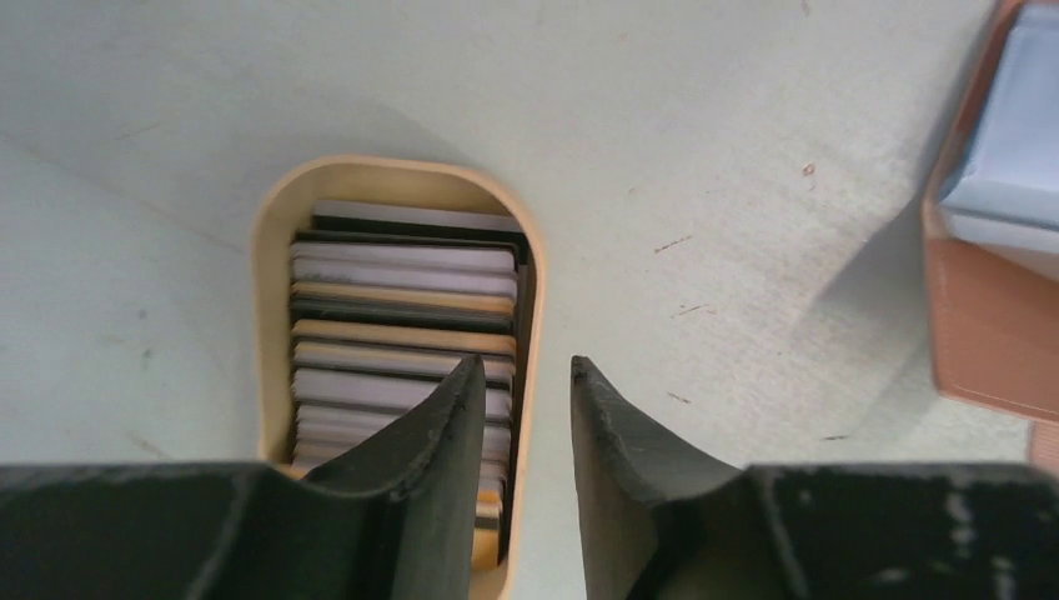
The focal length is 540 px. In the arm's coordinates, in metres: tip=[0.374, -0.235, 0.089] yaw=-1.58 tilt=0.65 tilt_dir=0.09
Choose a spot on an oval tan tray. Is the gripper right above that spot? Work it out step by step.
Oval tan tray: at (344, 178)
Going straight down, the gripper lands at: (538, 316)
Offset right in the picture ~ -0.069 m
Offset up in the picture ~ 0.050 m
Picture right, in the arm's axes = (cos(yaw), sin(yaw)) = (cos(-1.58), sin(-1.58)) = (-0.009, -1.000)
Picture up, in the arm's axes = (-sin(yaw), cos(yaw)) = (1.000, -0.009)
Move = offset right * picture right + offset up * picture up = -0.069 * (-0.009, -1.000) + 0.050 * (1.000, -0.009) = (0.051, 0.069) m
Goal = tip + move = (0.374, -0.235) + (0.051, 0.069) = (0.425, -0.166) m
Length of the move = sqrt(0.051**2 + 0.069**2) = 0.086 m
Lined up (within 0.02 m)? 0.086 >= 0.02, so no
